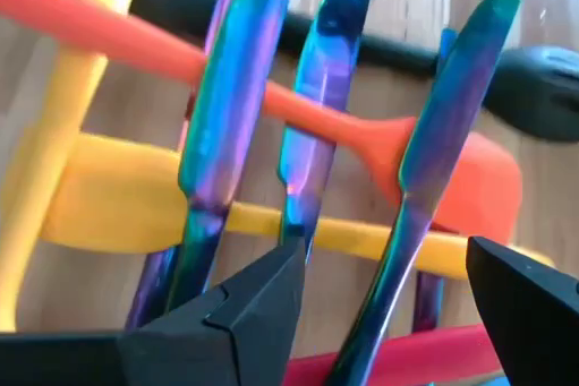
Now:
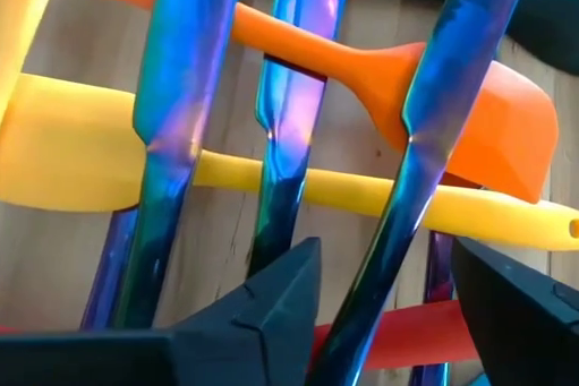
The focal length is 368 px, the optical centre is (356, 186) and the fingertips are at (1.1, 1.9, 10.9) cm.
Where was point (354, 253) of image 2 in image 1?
[354, 292]
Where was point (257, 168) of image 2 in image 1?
[277, 217]
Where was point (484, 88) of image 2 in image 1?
[463, 154]
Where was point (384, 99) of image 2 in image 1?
[383, 162]
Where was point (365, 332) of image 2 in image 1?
[365, 356]
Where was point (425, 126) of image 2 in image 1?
[417, 187]
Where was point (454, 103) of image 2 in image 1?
[441, 165]
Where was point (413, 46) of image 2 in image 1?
[406, 119]
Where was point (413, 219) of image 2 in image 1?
[407, 260]
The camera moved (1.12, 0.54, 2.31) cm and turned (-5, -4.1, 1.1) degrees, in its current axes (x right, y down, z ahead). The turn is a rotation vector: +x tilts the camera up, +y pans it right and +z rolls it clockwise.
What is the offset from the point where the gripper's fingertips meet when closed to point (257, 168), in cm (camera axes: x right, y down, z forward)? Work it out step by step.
Same point in image 1: (277, 217)
Lens distortion: small
Corrected for the turn = (277, 217) rotated by (5, 4.1, -1.1) degrees = (305, 186)
Parallax in x = 305 − 257 = 48 px
Pixels from centre = 305 − 356 = -51 px
Depth = (focal length × move right − pixels from centre × move ahead) / parallax = (368 × 1.12 − (-51) × 2.31) / 48 = (412.16 − (-117.81)) / 48 = 529.97 / 48 = 11.0 cm
Right of the camera = (x − centre x) × depth / focal length = (257 − 356) × 11.0 / 368 = -3.0 cm
Down from the camera = (y − centre y) × depth / focal length = (168 − 186) × 11.0 / 368 = -0.5 cm
Offset = (right, down, depth) − fingertips = (-3.0, -0.5, 11.0) − (1.1, 1.9, 10.9) = (-4.1, -2.4, 0.1) cm
Is that point where the fingertips would close? no
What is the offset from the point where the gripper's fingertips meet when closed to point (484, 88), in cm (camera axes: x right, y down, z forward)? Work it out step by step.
Same point in image 1: (463, 154)
Lens distortion: small
Corrected for the turn = (463, 154) rotated by (5, 4.1, -1.1) degrees = (493, 118)
Parallax in y = 118 − 88 = 30 px
Pixels from centre = 118 − 186 = -68 px
Depth = (focal length × move down − pixels from centre × move ahead) / parallax = (368 × 0.54 − (-68) × 2.31) / 30 = (198.72 − (-157.08)) / 30 = 355.8 / 30 = 11.9 cm
Right of the camera = (x − centre x) × depth / focal length = (484 − 356) × 11.9 / 368 = 4.1 cm
Down from the camera = (y − centre y) × depth / focal length = (88 − 186) × 11.9 / 368 = -3.2 cm
Offset = (right, down, depth) − fingertips = (4.1, -3.2, 11.9) − (1.1, 1.9, 10.9) = (3.0, -5.1, 1.0) cm
Is that point where the fingertips would close? no
